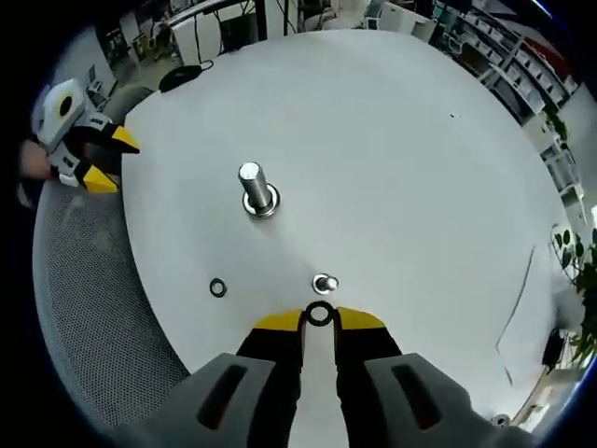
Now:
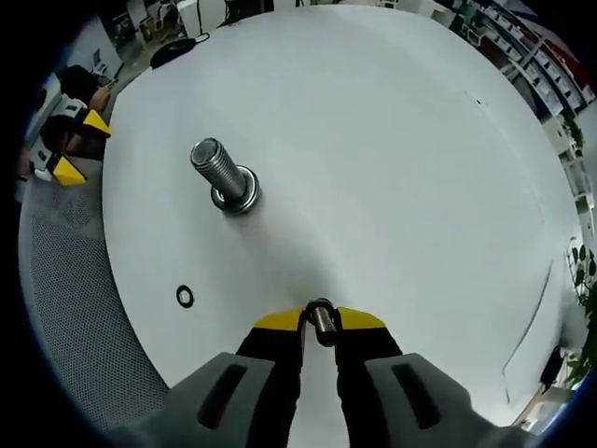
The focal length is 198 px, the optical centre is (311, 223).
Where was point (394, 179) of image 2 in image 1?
[378, 189]
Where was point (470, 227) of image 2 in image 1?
[444, 221]
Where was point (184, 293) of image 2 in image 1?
[217, 285]
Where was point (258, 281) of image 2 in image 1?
[281, 269]
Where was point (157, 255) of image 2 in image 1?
[189, 256]
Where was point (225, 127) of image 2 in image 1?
[243, 151]
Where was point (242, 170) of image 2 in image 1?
[265, 186]
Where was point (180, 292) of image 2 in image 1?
[213, 284]
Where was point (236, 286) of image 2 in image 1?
[263, 275]
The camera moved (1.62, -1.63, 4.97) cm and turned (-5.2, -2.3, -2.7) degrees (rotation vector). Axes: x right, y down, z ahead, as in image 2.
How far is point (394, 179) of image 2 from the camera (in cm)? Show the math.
Same point in image 1: (378, 189)
Lens distortion: too large to triangulate
Estimated depth: about 15.8 cm
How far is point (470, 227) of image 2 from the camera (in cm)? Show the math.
Same point in image 1: (444, 221)
Lens distortion: too large to triangulate
Estimated depth: about 15.2 cm
